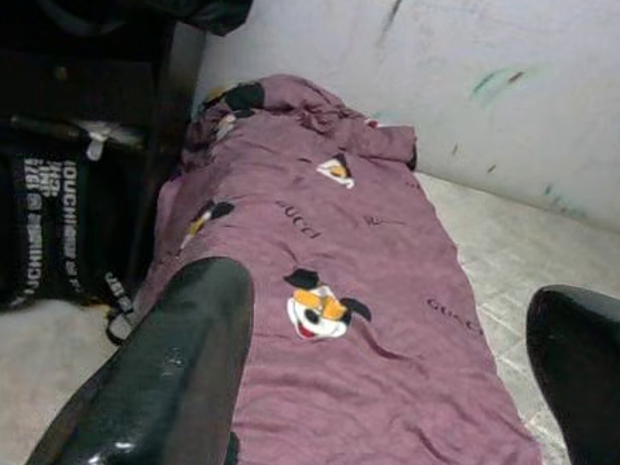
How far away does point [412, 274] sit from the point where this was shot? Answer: 886 millimeters
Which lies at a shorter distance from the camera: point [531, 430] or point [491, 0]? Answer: Point [531, 430]
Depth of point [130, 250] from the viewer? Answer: 1175 millimeters
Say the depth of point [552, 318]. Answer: 91 millimeters
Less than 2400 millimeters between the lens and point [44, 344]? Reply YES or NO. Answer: YES
